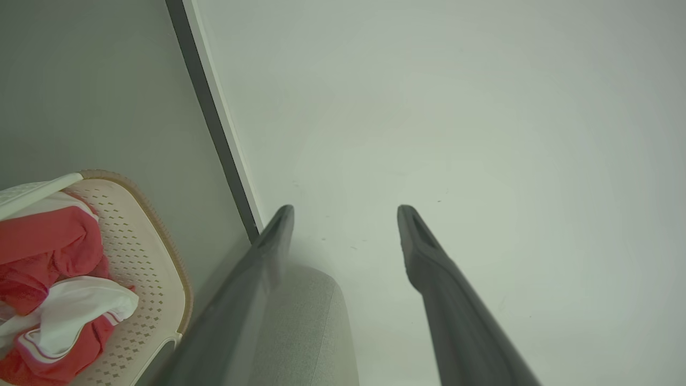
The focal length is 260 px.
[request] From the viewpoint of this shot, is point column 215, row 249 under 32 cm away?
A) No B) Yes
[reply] A
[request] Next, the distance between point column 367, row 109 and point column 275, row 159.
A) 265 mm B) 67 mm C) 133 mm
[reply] A
